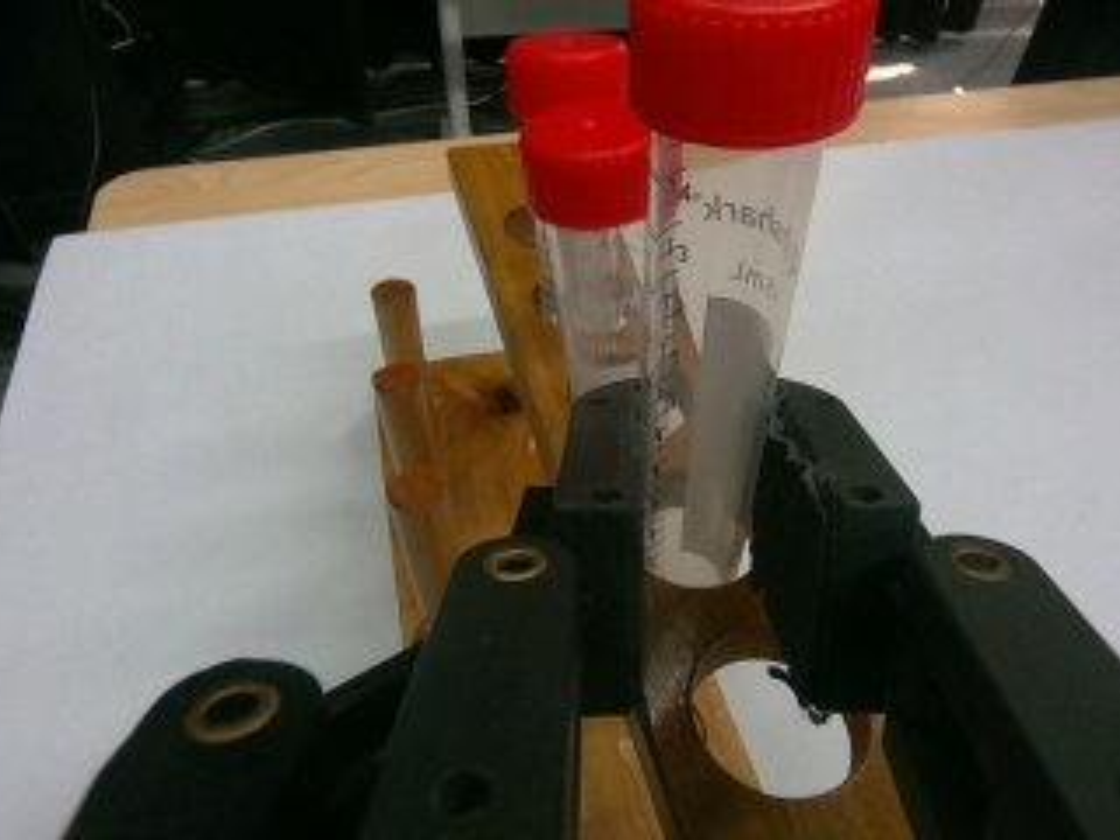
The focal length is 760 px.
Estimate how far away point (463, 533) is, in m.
0.20
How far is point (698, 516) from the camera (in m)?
0.09
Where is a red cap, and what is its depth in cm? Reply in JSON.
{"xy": [750, 64], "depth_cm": 5.5}
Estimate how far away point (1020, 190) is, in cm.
39.1
